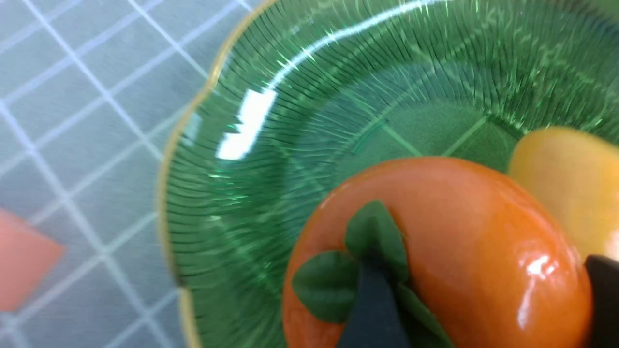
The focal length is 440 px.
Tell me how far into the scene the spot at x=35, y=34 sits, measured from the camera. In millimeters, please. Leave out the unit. 288
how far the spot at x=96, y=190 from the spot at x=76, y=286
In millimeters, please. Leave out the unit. 51
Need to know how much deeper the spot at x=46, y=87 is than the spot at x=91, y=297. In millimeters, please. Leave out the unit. 57
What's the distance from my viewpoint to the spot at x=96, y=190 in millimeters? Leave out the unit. 235
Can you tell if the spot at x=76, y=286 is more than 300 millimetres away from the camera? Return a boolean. False
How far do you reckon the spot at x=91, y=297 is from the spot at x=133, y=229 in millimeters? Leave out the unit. 37
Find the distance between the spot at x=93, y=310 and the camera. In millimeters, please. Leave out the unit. 209
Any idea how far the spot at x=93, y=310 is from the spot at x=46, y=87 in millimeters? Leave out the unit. 145
